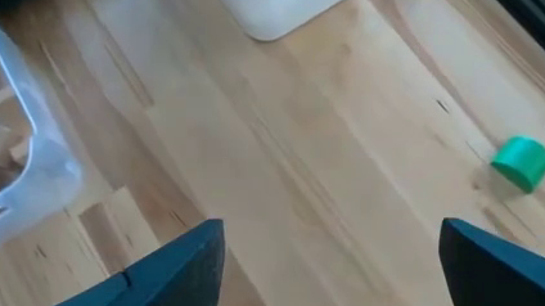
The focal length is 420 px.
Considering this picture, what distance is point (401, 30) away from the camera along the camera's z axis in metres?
0.370

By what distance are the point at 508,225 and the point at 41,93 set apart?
0.407 meters

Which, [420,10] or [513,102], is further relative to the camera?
[420,10]

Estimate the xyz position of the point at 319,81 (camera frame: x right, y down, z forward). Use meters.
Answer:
(0.041, -0.062, 0.362)

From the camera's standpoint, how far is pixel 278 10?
334 millimetres

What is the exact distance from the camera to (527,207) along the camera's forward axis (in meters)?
0.318

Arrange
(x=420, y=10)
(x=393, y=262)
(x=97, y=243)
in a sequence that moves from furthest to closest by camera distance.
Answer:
(x=420, y=10), (x=97, y=243), (x=393, y=262)

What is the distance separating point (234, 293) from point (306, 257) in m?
0.061

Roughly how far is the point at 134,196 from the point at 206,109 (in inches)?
3.64

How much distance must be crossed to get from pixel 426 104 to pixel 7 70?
0.329 metres

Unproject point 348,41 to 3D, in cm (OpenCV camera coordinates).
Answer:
(6.9, -9.9, 37.0)

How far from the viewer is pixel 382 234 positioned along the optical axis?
0.321m

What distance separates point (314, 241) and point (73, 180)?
198mm

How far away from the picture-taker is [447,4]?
0.374m

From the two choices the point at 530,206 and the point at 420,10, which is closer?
the point at 530,206

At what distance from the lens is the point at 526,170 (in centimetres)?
30.7

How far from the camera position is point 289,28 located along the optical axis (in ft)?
1.213

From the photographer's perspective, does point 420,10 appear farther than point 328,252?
Yes

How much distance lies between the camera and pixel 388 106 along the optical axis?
1.151 feet

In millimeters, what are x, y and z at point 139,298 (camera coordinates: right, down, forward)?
(-21, 23, 66)

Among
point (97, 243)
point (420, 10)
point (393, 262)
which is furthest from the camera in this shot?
point (420, 10)

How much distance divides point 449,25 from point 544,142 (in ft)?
0.428

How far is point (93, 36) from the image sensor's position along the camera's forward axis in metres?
0.390
